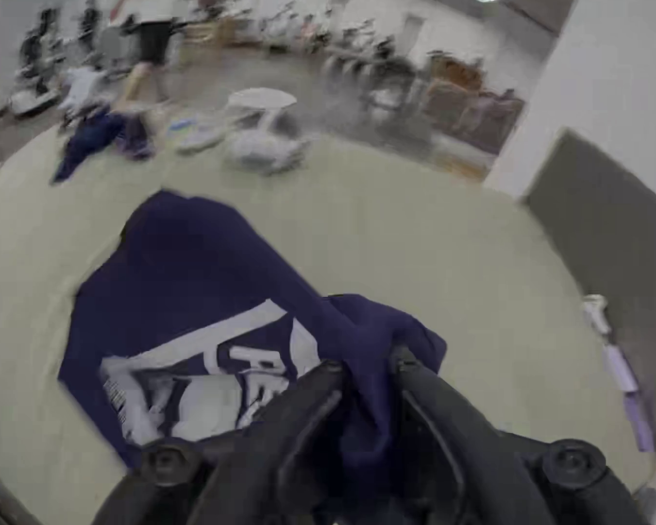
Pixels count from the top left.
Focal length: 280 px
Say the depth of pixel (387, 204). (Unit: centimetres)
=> 71.8
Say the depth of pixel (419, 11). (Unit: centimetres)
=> 412.6
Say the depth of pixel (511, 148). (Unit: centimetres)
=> 111.8
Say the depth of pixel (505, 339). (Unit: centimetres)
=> 46.5
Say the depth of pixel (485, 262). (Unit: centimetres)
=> 63.4
